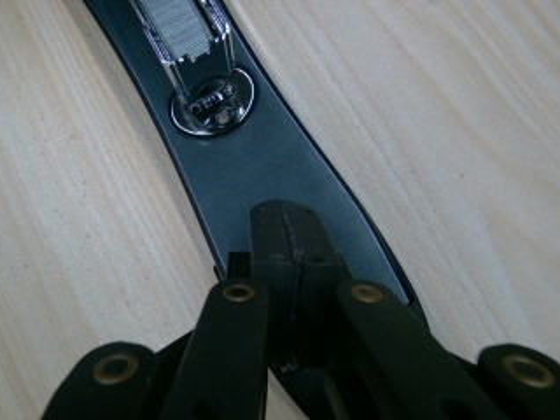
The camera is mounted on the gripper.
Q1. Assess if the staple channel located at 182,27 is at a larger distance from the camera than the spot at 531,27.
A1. No.

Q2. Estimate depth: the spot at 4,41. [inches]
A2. It's roughly 5.3 in from the lens.

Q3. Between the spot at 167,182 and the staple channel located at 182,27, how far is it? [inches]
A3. My estimate is 2.1 in.

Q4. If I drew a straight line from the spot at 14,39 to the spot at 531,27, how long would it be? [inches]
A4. That's roughly 7.5 in.

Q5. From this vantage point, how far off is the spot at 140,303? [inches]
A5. Roughly 4.8 in.

